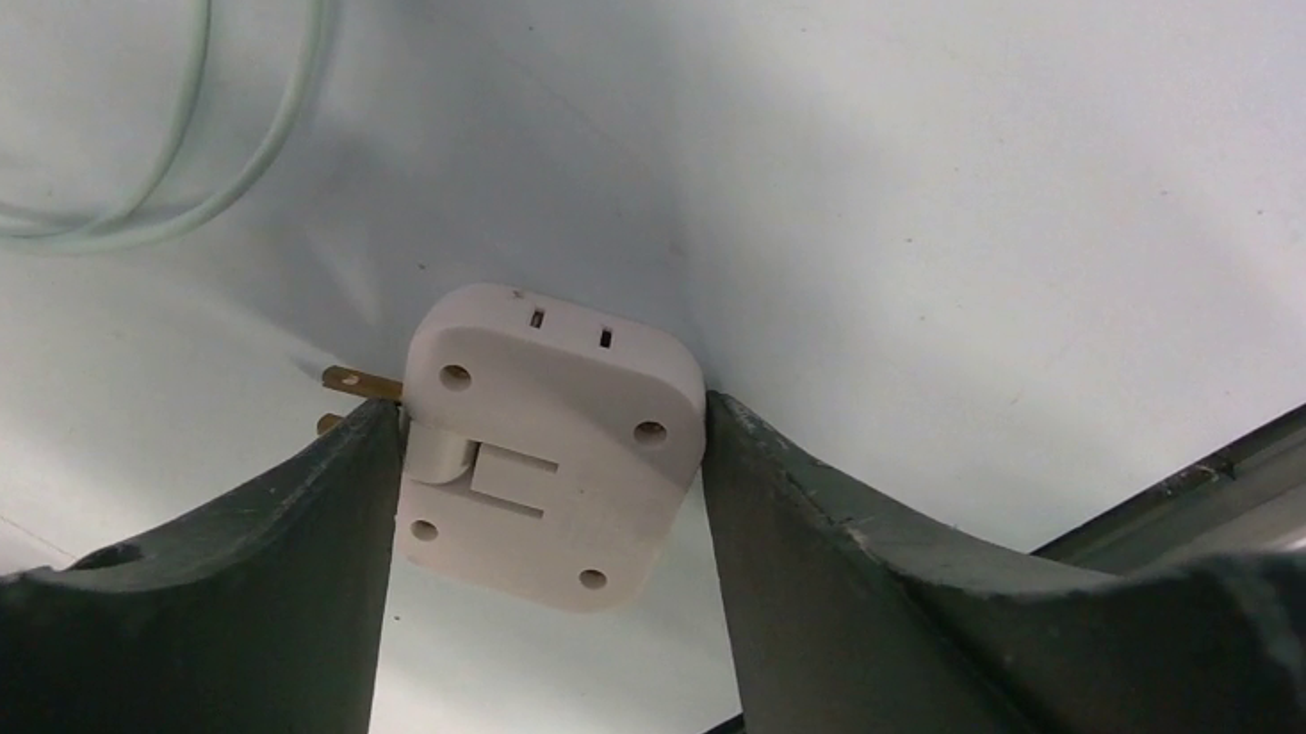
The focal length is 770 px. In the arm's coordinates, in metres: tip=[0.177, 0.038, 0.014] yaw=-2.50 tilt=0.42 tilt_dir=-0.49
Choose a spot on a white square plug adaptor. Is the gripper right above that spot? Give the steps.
White square plug adaptor: pixel (553, 391)
Where the gripper would land: (554, 415)
Error right in the picture ≈ 0.001 m
Error up in the picture ≈ 0.012 m
Picture right, in the arm's axes = (cos(yaw), sin(yaw)) = (cos(-2.50), sin(-2.50)) = (-0.801, -0.598)
Picture up, in the arm's axes = (-sin(yaw), cos(yaw)) = (0.598, -0.801)
Move = error right × picture right + error up × picture up = 0.001 × (-0.801, -0.598) + 0.012 × (0.598, -0.801) = (0.006, -0.010) m
Goal = tip + move = (0.177, 0.038) + (0.006, -0.010) = (0.183, 0.028) m
Length of the move = √(0.006² + (-0.010)²) = 0.012 m
Lined up (within 0.02 m)? 0.012 < 0.02, so yes
